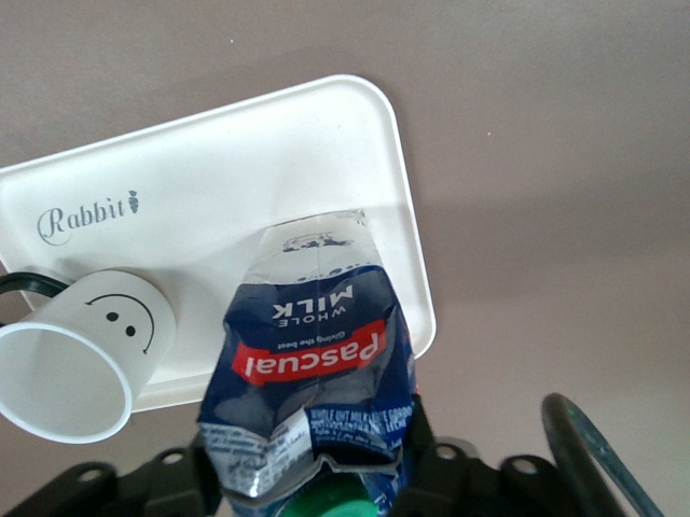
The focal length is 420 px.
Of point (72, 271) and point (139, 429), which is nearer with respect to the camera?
point (72, 271)

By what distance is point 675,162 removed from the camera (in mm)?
279

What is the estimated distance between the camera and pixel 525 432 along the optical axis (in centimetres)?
37.9

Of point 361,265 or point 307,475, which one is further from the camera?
point 361,265

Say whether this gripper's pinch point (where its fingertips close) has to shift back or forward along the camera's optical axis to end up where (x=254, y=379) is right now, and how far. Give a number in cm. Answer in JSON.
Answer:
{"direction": "back", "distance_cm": 2.3}

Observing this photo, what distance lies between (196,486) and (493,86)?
0.877 ft

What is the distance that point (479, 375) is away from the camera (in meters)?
0.356

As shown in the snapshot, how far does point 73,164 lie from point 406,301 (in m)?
0.258

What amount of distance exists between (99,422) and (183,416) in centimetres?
11.1

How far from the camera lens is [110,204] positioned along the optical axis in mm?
298

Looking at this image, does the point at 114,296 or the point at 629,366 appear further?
the point at 629,366

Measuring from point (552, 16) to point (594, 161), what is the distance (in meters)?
0.096

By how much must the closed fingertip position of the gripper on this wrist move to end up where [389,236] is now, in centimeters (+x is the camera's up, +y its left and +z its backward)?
(7.7, -4.1, -13.7)

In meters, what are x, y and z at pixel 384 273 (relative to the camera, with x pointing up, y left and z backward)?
(-0.006, -0.017, -0.197)

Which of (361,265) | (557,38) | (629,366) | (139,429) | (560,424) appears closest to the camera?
(560,424)

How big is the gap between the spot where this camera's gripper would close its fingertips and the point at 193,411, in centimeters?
26.3

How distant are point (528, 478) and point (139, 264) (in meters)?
0.301

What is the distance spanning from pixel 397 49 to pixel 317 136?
2.87 inches

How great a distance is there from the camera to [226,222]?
0.301 meters

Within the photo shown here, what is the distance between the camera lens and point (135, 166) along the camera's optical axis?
28.8cm

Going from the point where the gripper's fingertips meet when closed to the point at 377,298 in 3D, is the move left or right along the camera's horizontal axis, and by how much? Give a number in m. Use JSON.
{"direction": "right", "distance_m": 0.024}

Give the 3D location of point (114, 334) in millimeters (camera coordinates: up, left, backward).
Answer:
(-47, 147, -262)

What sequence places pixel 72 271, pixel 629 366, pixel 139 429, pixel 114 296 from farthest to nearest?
pixel 139 429 → pixel 629 366 → pixel 72 271 → pixel 114 296

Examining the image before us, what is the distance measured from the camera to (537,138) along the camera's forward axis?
10.87 inches

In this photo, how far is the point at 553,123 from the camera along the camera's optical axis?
27.2 cm

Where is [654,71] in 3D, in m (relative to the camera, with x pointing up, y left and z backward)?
(0.118, -0.192, -0.258)

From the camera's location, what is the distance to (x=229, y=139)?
278 mm
